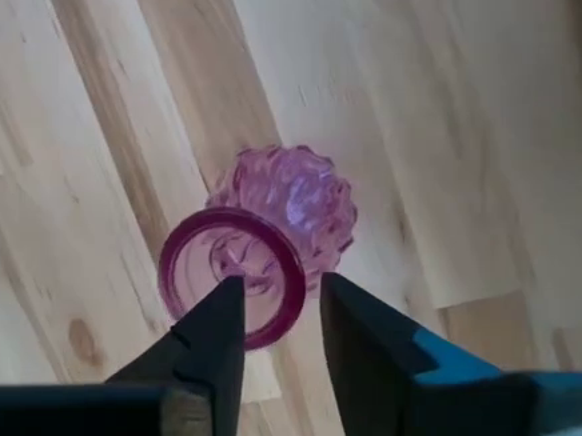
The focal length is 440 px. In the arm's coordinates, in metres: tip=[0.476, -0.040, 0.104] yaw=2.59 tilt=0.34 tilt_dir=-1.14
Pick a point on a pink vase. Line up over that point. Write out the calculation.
Pink vase: at (267, 234)
Where the gripper would land: (285, 289)
Gap right in the picture ~ -0.006 m
Gap up in the picture ~ 0.014 m
Picture right, in the arm's axes = (cos(yaw), sin(yaw)) = (cos(2.59), sin(2.59)) = (-0.852, 0.524)
Picture up, in the arm's axes = (-sin(yaw), cos(yaw)) = (-0.524, -0.852)
Move = gap right * picture right + gap up * picture up = -0.006 * (-0.852, 0.524) + 0.014 * (-0.524, -0.852) = (-0.002, -0.015) m
Target = tip + move = (0.476, -0.040) + (-0.002, -0.015) = (0.474, -0.055) m
Distance to move = sqrt((-0.002)**2 + (-0.015)**2) = 0.015 m
Lined up already (within 0.02 m)? 0.015 < 0.02, so yes
